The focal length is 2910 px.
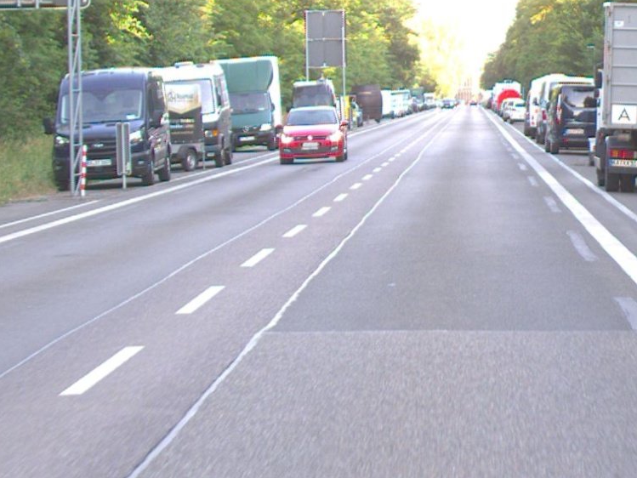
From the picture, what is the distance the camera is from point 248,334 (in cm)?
1963

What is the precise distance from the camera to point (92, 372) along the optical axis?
16.9 m

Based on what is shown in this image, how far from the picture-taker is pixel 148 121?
5701cm

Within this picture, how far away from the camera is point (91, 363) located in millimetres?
17575

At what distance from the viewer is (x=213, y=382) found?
53.1 feet

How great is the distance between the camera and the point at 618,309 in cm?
2127

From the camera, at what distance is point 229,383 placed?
16.1 meters
